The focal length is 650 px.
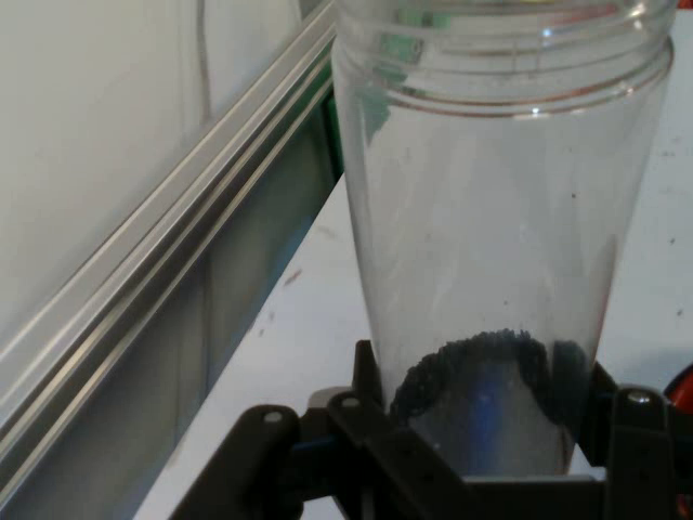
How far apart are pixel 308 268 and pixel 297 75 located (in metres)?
0.355

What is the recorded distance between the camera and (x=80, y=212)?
0.568m

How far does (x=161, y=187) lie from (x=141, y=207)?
0.031 meters

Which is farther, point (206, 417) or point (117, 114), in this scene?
point (117, 114)

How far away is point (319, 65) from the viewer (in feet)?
2.657

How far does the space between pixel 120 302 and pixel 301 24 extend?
0.507 m

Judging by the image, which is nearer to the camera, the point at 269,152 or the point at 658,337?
the point at 658,337

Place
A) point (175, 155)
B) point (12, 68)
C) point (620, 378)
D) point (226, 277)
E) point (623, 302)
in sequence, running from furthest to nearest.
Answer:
point (226, 277) → point (175, 155) → point (12, 68) → point (623, 302) → point (620, 378)

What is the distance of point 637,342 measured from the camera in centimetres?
39.2

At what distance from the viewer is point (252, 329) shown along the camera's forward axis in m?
0.446

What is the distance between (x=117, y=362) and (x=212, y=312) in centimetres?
26.2

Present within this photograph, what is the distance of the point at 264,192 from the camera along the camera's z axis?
33.46 inches

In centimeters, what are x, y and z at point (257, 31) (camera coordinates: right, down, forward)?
(-10.9, -27.5, 79.6)

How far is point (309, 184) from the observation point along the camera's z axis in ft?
3.271

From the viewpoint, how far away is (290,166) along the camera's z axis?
35.98 inches

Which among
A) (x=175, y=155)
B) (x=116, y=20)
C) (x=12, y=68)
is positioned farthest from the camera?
(x=175, y=155)

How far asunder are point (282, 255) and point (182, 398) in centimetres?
26.9

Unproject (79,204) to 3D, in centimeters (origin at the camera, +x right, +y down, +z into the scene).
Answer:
(-23.0, -4.7, 56.6)

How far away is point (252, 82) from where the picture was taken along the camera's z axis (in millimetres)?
759

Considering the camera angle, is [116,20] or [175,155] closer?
[116,20]

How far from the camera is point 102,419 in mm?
586

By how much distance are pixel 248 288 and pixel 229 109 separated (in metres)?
0.248

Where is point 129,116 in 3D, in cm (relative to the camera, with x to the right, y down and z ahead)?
(-20.3, -13.3, 61.5)
